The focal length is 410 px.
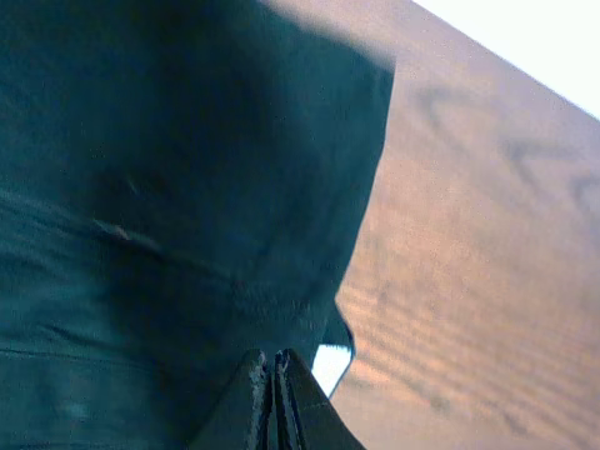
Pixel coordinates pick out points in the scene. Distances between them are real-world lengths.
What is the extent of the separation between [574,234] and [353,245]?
0.32m

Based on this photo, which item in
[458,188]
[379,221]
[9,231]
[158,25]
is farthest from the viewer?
[458,188]

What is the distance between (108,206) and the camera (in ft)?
0.57

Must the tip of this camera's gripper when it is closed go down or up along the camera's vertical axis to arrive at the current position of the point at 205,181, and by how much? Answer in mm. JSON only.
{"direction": "up", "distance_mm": 55}

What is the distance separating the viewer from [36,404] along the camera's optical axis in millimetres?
157

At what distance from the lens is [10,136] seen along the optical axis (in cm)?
15.9

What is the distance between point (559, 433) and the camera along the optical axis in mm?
382

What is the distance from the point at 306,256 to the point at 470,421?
23.7cm

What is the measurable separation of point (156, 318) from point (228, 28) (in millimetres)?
146

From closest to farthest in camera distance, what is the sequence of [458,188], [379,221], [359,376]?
1. [359,376]
2. [379,221]
3. [458,188]

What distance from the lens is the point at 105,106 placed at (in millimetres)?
173

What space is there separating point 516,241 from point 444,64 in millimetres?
179

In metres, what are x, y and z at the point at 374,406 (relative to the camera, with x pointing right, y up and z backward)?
(0.055, -0.137, -0.308)

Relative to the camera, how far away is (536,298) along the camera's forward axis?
39.4cm

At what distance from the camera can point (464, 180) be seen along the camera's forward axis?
0.38 metres

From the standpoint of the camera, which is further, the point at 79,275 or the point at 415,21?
the point at 415,21

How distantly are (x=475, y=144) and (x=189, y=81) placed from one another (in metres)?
0.29

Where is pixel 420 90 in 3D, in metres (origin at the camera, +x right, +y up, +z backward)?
(0.107, 0.120, -0.369)

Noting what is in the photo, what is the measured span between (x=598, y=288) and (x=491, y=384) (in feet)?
0.57

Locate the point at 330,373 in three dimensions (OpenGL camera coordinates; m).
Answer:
(0.016, -0.081, -0.223)

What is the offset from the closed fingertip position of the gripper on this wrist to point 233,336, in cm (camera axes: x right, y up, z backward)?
(-2.6, -2.1, -10.2)

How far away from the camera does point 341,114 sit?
233mm

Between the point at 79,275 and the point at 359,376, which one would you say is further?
the point at 359,376

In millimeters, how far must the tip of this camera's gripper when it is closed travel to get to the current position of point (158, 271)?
105

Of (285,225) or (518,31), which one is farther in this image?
(518,31)

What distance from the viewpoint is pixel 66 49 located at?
0.544 ft

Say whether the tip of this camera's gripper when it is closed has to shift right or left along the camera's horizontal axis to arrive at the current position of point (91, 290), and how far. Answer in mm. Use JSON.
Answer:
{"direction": "left", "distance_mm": 83}
